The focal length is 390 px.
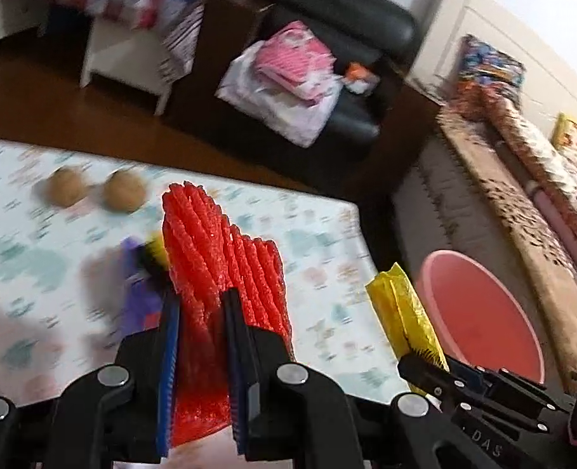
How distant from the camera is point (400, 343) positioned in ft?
0.84

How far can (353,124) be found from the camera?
1340 mm

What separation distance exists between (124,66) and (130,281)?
4.528ft

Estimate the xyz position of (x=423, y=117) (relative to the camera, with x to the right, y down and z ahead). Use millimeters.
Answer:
(500, -405, 1313)

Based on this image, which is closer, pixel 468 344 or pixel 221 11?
pixel 468 344

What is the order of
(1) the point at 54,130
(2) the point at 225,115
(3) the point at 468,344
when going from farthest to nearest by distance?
(2) the point at 225,115 → (1) the point at 54,130 → (3) the point at 468,344

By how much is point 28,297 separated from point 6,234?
0.06 meters

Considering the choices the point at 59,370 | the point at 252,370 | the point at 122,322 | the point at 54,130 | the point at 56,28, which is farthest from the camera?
the point at 56,28

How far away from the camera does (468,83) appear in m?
1.61

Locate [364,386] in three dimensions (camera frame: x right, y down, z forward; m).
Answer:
(0.069, 0.129, 0.313)

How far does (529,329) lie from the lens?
448 millimetres

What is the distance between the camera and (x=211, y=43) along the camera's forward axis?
1199 millimetres

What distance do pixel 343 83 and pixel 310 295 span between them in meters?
1.29

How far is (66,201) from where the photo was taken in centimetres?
28.6

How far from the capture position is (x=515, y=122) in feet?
4.26

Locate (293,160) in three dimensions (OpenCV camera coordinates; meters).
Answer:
(0.022, -0.270, 1.434)

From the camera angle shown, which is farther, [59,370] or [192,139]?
[192,139]

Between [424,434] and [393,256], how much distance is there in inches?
55.12

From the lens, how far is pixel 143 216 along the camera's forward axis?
0.33 meters

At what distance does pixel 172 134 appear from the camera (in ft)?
4.56

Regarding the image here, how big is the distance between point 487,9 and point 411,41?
1.568 ft

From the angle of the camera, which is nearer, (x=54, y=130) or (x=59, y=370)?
(x=59, y=370)

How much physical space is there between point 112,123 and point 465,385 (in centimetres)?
138.7
